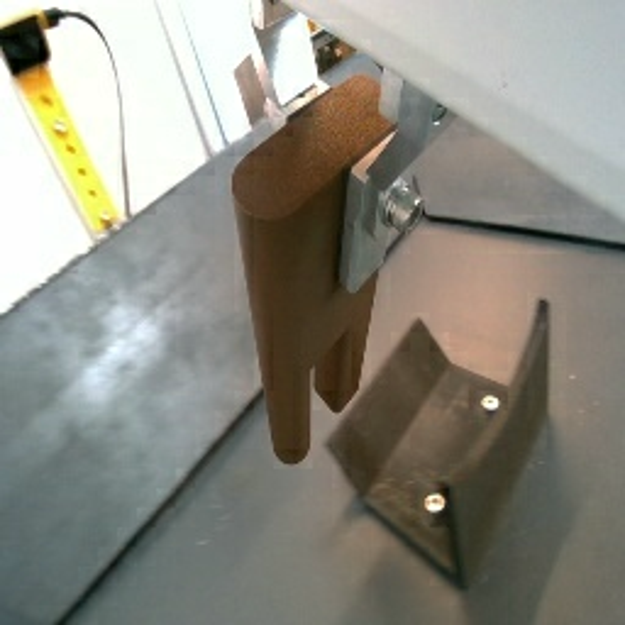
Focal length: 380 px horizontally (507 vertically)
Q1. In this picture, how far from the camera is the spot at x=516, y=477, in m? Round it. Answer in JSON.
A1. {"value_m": 0.25}

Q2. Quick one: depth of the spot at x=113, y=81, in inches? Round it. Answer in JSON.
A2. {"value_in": 18}

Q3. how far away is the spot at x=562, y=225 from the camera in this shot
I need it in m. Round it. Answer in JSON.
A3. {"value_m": 0.38}

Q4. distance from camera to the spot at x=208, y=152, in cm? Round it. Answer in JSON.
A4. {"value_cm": 53}

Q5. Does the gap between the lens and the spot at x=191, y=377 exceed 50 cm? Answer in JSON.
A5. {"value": false}

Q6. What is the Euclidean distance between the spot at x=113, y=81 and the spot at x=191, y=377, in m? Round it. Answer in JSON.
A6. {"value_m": 0.30}

